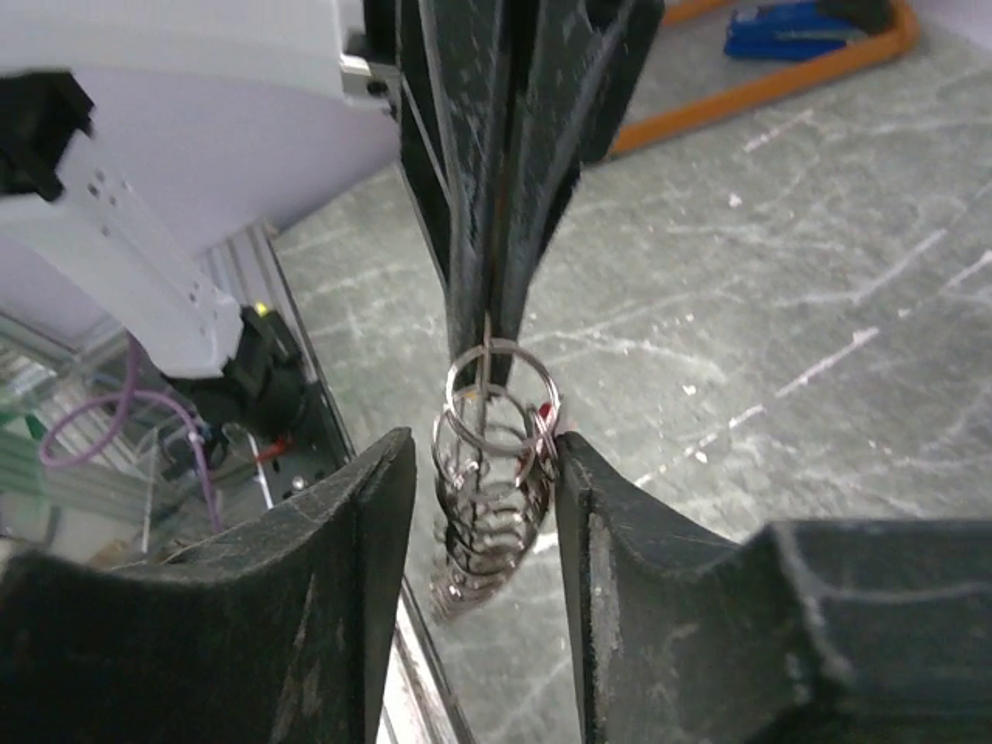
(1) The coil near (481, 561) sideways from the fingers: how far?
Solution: Left 0.1 inches
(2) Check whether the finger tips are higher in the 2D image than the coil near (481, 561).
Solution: Yes
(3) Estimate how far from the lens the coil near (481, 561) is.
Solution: About 5.5 inches
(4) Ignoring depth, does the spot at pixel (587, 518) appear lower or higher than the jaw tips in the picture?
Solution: Lower
